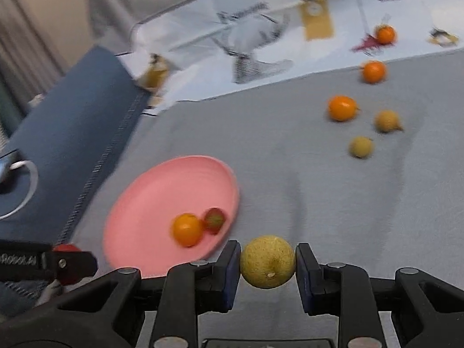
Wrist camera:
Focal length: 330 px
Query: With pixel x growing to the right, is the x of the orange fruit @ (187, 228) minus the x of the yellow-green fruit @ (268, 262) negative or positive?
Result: negative
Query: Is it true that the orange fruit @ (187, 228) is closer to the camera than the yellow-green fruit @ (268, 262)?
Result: no
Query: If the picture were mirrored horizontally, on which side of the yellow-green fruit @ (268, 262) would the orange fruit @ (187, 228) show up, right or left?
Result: right
